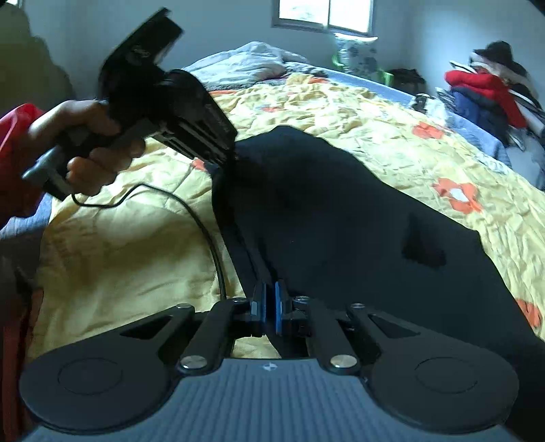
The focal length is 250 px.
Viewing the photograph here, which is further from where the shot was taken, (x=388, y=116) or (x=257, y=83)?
(x=257, y=83)

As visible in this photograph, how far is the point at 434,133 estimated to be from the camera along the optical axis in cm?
50.0

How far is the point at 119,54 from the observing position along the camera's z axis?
0.131m

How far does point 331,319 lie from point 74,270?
0.715ft

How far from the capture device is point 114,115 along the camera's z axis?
0.157 m

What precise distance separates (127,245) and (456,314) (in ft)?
0.878

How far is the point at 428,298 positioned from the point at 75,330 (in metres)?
0.253

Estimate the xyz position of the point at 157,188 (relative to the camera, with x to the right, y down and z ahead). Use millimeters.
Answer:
(-132, -46, 273)

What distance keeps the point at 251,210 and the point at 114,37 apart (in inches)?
82.19

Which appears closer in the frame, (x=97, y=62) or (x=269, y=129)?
(x=269, y=129)

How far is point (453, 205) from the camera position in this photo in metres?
0.264

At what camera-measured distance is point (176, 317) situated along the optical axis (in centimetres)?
7.5

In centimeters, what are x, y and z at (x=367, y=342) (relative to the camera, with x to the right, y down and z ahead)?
(2.9, 3.4, 6.6)

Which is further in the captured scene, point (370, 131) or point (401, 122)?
point (401, 122)

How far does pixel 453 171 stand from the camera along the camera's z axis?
343 mm

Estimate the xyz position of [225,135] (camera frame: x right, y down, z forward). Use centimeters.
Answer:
(-3.8, -7.8, 20.0)

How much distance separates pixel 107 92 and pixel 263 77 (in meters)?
1.040

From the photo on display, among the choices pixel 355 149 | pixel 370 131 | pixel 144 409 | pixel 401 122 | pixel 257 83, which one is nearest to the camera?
pixel 144 409

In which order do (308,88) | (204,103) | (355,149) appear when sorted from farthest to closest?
1. (308,88)
2. (355,149)
3. (204,103)

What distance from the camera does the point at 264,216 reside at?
221 millimetres

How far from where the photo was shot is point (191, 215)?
0.234 meters

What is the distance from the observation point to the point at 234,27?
1551mm

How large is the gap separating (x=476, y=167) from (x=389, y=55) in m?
2.557
